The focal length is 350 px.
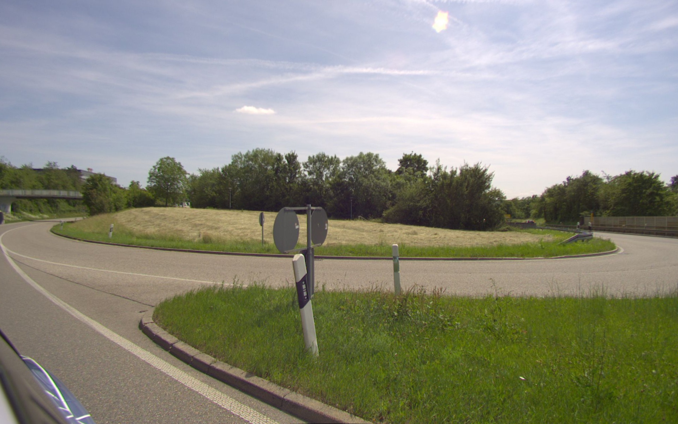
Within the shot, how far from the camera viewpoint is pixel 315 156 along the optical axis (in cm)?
5853

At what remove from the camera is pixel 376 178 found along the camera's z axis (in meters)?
51.0

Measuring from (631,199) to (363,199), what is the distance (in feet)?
128

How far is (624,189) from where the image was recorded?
50617 millimetres

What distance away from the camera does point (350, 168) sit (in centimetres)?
5170

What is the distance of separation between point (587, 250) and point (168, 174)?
71490 mm

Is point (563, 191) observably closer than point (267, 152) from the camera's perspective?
No

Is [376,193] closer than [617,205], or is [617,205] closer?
[376,193]

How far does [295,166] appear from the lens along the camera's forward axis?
201 feet

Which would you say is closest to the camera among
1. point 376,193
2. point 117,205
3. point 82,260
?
point 82,260

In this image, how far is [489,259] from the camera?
12.8 metres

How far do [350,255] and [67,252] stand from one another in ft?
42.0

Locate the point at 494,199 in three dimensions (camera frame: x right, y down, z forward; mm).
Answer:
(18390, -1265, 40236)

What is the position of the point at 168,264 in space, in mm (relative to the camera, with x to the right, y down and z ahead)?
(-5147, 1639, 10986)

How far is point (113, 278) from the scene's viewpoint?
27.9ft

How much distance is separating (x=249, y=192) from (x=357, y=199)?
23041mm

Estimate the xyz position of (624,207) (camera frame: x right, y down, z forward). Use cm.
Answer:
(4186, -38, 5066)

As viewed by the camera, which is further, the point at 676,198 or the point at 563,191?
the point at 563,191

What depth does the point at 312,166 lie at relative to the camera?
193ft

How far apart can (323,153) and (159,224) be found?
3354cm

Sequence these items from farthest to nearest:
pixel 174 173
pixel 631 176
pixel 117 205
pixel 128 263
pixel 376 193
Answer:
pixel 174 173
pixel 117 205
pixel 631 176
pixel 376 193
pixel 128 263

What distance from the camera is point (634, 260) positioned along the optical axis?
531 inches

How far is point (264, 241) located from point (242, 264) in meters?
5.67
